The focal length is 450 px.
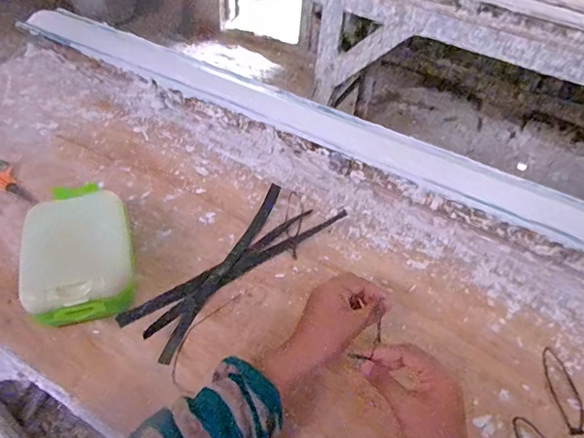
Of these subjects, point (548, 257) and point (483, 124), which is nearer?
point (548, 257)

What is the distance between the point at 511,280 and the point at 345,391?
0.954 feet

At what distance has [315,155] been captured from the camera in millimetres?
747

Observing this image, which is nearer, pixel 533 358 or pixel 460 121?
pixel 533 358

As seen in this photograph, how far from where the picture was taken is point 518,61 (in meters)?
1.321

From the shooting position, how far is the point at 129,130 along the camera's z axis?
30.34 inches

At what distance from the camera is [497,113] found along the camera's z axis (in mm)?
2407

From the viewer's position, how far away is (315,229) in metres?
0.639

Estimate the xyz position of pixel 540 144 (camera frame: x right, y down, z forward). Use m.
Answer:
(1.227, -0.371, 2.309)

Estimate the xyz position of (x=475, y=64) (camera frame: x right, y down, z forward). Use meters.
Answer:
(0.949, -0.802, 2.405)

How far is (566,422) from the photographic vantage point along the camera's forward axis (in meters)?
0.484

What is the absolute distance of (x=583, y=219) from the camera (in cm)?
64.0

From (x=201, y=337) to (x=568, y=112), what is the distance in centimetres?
237.6

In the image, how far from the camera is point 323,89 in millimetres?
1661

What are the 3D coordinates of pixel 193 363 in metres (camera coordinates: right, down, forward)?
(-0.106, 0.156, 0.486)

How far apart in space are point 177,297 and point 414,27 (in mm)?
1215

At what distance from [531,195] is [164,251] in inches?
20.40

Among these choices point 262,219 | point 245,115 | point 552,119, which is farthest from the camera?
point 552,119

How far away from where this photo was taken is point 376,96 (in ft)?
8.175

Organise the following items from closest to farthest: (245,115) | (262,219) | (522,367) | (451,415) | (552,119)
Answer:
(451,415) → (522,367) → (262,219) → (245,115) → (552,119)

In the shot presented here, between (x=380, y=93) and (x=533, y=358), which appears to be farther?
(x=380, y=93)

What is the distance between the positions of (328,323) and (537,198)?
0.394 m

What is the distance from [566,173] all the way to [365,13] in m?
1.352
